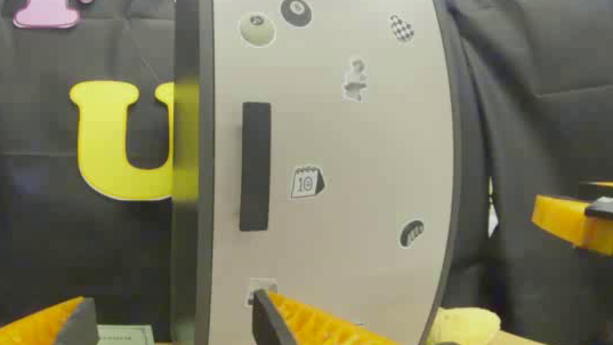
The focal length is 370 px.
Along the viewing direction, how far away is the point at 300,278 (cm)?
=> ~44.4 cm
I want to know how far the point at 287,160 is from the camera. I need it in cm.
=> ~42.3 cm
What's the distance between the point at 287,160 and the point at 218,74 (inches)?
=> ~5.3 in
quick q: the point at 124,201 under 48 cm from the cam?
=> No
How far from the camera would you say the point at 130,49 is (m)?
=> ~0.816 m
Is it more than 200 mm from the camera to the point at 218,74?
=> Yes
